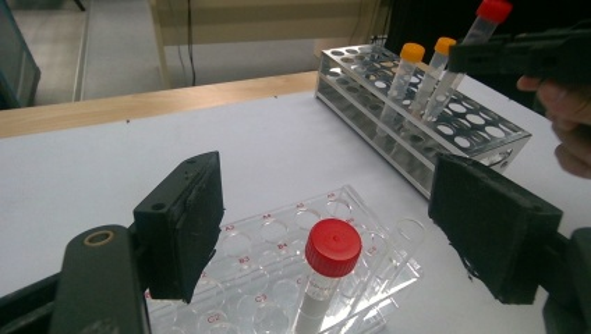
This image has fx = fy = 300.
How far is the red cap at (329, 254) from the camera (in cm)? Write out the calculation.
Real size ≈ 2.1 cm
Edges: (320, 273), (345, 223)
Size in the image = √((345 - 320)² + (273 - 223)²) = 56 px
Depth = focal length · real size / size in the image = 300 · 2.1 / 56 = 11.2 cm
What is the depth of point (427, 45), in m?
1.328
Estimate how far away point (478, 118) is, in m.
0.309
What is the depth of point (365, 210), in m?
0.202
